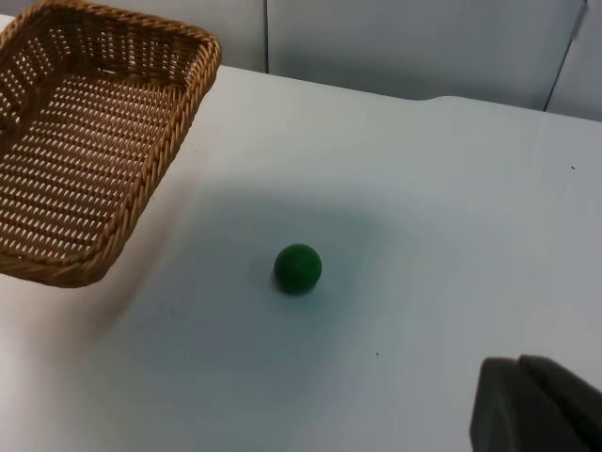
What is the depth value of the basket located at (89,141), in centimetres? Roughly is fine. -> about 56 centimetres
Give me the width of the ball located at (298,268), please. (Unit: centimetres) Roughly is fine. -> about 5 centimetres
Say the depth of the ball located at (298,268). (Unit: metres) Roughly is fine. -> about 0.52 metres
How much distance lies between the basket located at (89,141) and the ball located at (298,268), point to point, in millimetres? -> about 239 millimetres
